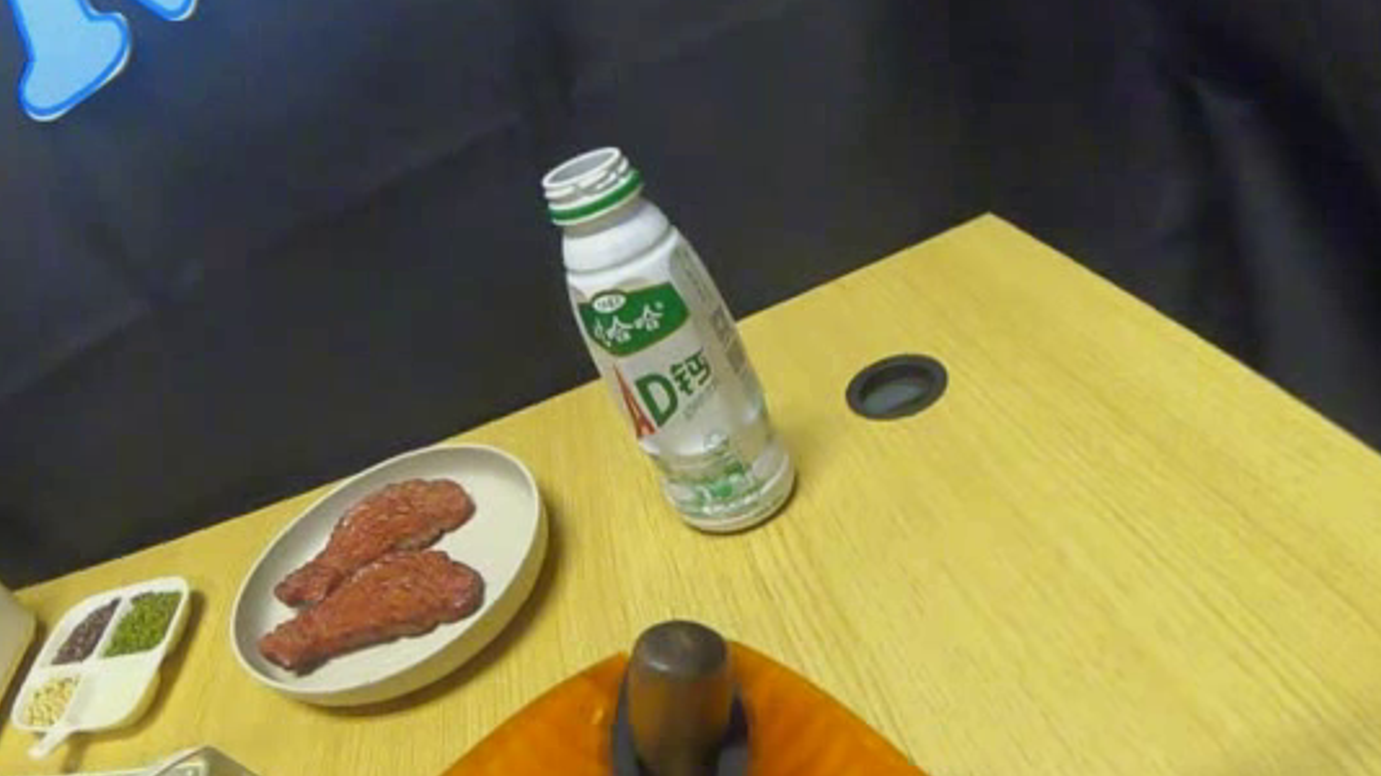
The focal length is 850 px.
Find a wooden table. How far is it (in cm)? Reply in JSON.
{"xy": [1203, 601], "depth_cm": 23.7}
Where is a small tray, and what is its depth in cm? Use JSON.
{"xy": [102, 653], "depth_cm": 42.7}
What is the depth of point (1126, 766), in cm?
19.5
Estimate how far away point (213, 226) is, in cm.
52.2
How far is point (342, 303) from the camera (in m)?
0.56
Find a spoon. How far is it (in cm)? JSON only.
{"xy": [678, 691], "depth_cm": 10.4}
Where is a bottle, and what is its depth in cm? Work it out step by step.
Location: (668, 342)
Opposite edges: (601, 374), (729, 310)
Span in the image = √((729 − 601)² + (374 − 310)²) = 143 px
Physical span ≈ 5.9 cm
Depth = focal length × physical span / span in the image = 850 × 5.9 / 143 = 35.1 cm
